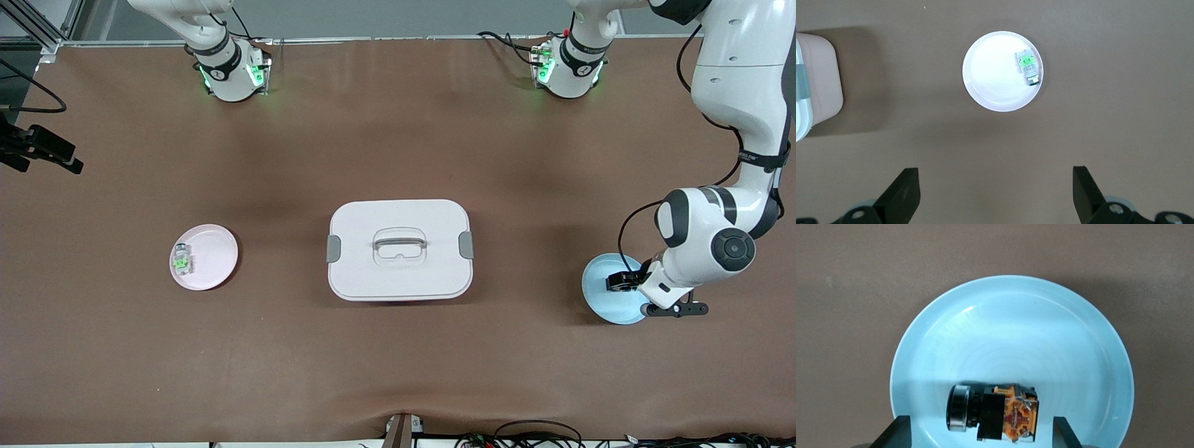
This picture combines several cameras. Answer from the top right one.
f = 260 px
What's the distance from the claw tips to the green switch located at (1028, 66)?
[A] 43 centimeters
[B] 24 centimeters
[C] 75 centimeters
A
